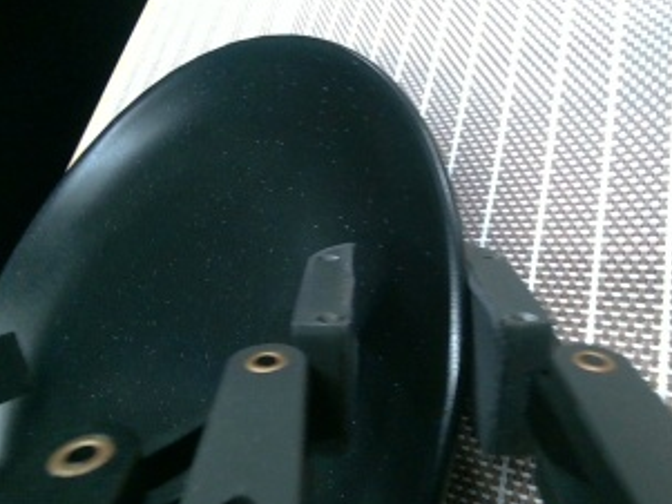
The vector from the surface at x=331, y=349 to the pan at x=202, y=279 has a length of 107 mm.
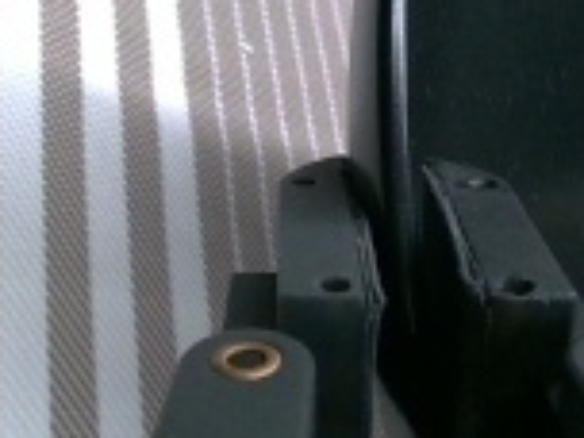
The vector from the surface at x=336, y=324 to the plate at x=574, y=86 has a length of 146 mm.
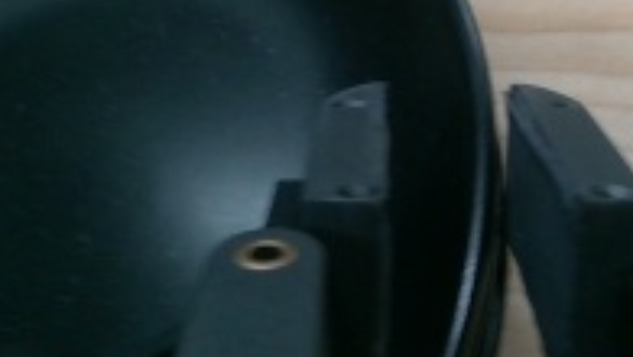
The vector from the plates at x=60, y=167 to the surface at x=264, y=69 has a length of 57 mm.
